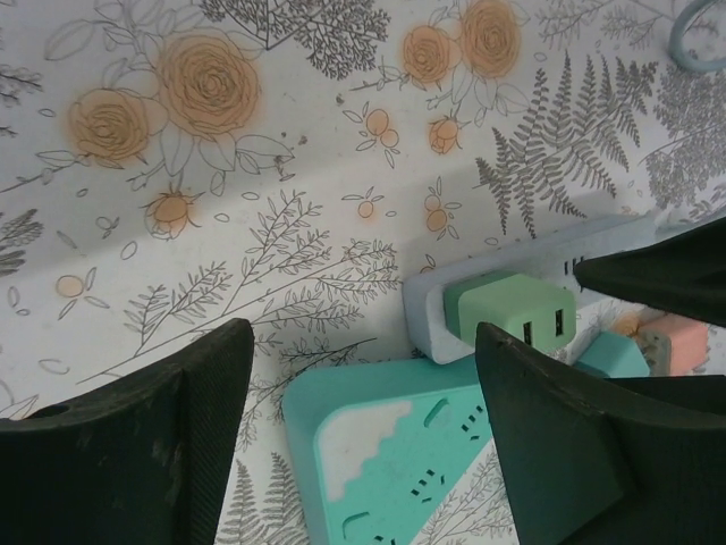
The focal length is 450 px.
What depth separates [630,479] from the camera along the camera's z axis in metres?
0.061

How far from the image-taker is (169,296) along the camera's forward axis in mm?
192

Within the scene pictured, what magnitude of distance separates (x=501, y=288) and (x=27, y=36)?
208 mm

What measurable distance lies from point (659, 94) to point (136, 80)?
0.317 meters

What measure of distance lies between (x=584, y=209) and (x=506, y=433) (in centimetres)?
22.1

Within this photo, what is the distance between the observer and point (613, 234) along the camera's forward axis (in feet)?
0.860

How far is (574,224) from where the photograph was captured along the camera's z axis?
0.940 ft

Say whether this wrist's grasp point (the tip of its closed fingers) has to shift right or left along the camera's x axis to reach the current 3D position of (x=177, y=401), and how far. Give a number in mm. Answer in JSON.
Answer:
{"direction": "left", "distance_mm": 39}

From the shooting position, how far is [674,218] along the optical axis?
0.329 meters

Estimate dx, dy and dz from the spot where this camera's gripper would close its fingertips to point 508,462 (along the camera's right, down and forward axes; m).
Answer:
(0.037, 0.030, -0.036)

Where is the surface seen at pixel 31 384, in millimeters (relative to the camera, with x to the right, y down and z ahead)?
(-132, 45, 177)

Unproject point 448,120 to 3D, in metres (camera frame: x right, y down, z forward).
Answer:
(0.047, -0.080, 0.232)

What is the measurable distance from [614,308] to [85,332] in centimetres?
33.0

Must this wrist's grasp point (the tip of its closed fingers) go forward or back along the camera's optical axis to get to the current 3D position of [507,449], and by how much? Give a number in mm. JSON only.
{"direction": "back", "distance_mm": 35}

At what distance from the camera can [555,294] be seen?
19.0cm

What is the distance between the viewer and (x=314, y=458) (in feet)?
0.597

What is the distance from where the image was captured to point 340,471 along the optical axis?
0.192 metres

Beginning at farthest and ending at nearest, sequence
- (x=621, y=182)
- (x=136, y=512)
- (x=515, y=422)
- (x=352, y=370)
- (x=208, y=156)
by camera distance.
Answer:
(x=621, y=182)
(x=352, y=370)
(x=208, y=156)
(x=515, y=422)
(x=136, y=512)

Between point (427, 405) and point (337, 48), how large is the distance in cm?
17.0

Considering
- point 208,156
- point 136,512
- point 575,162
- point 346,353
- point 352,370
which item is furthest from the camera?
point 575,162

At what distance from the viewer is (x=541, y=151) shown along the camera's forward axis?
0.262m

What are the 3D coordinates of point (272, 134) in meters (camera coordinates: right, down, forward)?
(-0.038, -0.062, 0.197)

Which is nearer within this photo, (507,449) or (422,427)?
(507,449)

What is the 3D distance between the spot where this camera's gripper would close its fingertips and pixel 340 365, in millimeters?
91

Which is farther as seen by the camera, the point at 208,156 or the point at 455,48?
the point at 455,48

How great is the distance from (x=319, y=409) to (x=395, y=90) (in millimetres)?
153

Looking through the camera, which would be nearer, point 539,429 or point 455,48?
point 539,429
